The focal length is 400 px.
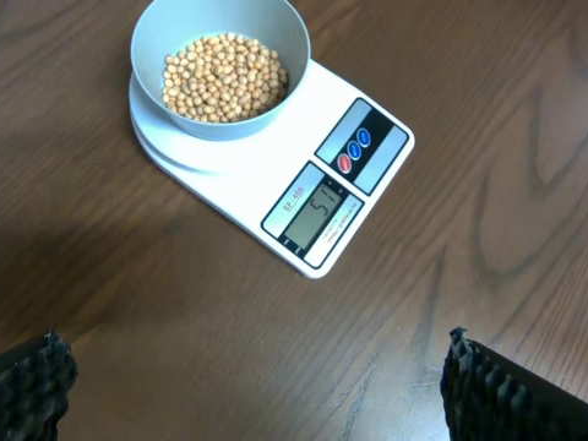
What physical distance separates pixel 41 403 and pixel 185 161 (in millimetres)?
226

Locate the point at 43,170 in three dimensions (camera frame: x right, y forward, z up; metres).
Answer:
(-0.205, 0.308, 0.041)

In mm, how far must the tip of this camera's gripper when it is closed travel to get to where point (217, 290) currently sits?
211

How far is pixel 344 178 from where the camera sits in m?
0.320

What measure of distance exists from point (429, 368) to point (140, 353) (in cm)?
21.3

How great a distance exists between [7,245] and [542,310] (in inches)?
16.58

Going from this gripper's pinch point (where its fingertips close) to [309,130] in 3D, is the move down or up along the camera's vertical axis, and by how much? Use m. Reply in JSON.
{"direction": "up", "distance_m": 0.106}

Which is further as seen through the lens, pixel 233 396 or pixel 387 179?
pixel 387 179

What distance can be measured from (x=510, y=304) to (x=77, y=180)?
1.181 feet

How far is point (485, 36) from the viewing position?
40.4 cm

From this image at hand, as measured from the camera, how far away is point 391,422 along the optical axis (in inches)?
11.39

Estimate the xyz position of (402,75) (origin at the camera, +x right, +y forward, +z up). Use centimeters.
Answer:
(10.0, 37.8, 13.5)

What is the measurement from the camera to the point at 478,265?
1.092 ft

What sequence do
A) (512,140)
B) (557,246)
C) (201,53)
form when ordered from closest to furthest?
(201,53) < (557,246) < (512,140)

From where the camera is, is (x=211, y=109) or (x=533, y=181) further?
(x=533, y=181)

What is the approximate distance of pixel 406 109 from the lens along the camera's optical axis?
0.367 m

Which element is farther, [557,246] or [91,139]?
[557,246]

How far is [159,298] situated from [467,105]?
31.8 centimetres

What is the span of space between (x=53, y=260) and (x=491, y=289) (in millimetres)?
344

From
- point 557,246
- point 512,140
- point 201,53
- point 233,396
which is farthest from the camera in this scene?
point 512,140

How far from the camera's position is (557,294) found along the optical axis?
33.5 cm

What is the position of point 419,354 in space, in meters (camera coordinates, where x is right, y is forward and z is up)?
(0.093, 0.306, -0.101)

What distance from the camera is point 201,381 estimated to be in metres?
0.279

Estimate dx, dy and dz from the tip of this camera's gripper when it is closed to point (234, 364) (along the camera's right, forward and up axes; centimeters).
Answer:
(-3.5, 19.1, -7.1)

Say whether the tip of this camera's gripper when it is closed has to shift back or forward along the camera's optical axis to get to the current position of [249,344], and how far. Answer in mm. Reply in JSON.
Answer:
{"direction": "forward", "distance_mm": 196}

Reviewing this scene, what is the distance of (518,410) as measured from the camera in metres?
0.076

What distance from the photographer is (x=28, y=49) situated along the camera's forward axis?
1.109 feet
